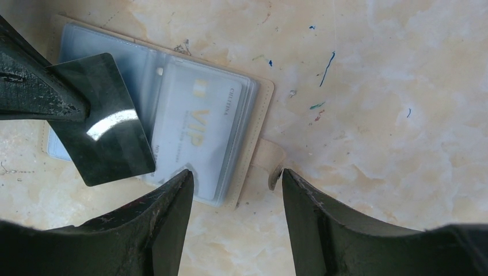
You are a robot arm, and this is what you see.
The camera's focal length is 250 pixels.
**How far off is the pale VIP card seen at [198, 99] from the hand's fingertips in metres? Digits only.**
0.057

